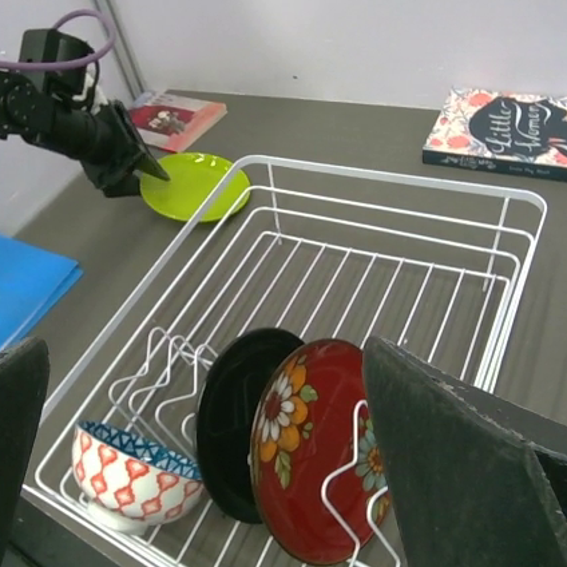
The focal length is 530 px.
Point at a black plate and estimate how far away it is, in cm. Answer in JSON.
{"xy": [240, 373], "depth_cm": 39.6}
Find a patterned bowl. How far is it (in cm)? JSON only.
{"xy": [139, 483], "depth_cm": 35.6}
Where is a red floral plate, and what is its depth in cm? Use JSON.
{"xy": [302, 432], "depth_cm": 37.5}
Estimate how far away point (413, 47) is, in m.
0.711
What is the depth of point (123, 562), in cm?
44.1
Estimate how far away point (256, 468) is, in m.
0.337
